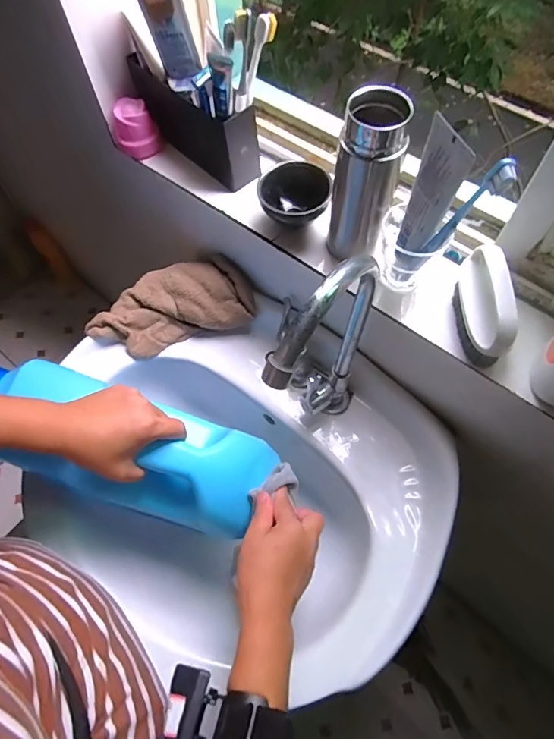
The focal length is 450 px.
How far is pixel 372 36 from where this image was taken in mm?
2165

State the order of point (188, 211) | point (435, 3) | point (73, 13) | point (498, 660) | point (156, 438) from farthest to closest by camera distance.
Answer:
point (435, 3), point (188, 211), point (498, 660), point (73, 13), point (156, 438)

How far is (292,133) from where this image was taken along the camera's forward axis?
2.042 feet

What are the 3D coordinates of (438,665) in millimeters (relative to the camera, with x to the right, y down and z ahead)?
(407, 748, 1127)

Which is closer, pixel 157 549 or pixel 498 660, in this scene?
pixel 157 549

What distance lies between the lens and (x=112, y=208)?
1.507m

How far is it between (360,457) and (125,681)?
0.373m

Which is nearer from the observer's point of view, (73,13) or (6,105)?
(73,13)

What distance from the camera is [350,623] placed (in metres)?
0.495

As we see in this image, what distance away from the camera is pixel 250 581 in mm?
389

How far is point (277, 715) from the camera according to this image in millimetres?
332

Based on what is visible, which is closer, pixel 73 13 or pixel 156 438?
pixel 156 438

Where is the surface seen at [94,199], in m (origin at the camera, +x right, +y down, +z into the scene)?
(-0.597, -0.557, 1.462)

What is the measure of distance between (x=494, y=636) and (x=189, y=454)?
109.3cm

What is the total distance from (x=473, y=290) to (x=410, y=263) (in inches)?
2.90

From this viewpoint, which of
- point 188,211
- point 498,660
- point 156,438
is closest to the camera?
point 156,438

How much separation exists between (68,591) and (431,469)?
42.0cm

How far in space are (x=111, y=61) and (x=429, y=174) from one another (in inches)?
17.69

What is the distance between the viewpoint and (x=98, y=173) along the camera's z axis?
1.415 metres

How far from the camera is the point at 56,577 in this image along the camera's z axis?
0.414 meters

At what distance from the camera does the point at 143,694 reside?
385 millimetres

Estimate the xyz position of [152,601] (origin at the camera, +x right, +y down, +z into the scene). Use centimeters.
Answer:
(-15.4, 28.7, 55.3)

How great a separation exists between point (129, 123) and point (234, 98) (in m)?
0.176
